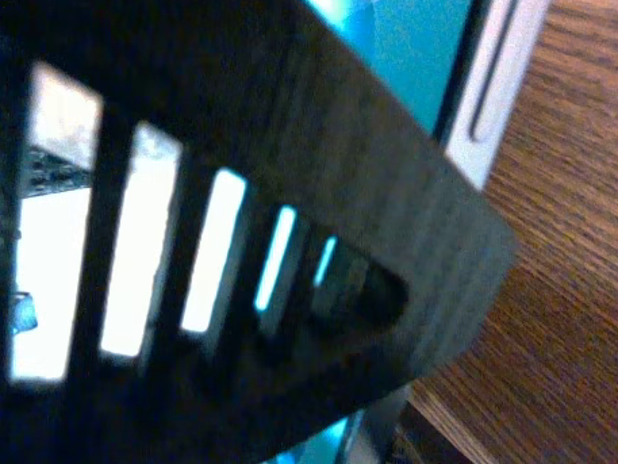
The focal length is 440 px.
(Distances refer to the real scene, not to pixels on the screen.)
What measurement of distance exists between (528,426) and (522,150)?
0.175 ft

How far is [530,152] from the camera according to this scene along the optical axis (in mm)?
87

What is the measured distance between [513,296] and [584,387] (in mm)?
19

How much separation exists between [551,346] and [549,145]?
3.7 centimetres

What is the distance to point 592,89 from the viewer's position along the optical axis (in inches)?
3.13

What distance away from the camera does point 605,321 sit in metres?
0.078

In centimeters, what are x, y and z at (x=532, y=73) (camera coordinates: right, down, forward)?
(4.3, -3.0, 8.7)

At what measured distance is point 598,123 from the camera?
0.079 meters

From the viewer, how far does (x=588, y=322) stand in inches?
3.12

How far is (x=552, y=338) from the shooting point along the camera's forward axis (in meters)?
0.084

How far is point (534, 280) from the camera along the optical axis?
0.283ft

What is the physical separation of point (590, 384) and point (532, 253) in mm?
24

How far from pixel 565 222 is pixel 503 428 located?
4.2 centimetres

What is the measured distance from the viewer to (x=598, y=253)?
3.09 inches

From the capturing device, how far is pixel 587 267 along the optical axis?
0.261ft

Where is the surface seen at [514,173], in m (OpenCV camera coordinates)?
(0.040, -0.012, 0.089)

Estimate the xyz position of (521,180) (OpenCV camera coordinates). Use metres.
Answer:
(0.041, -0.010, 0.088)

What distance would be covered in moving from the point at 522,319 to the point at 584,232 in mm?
20
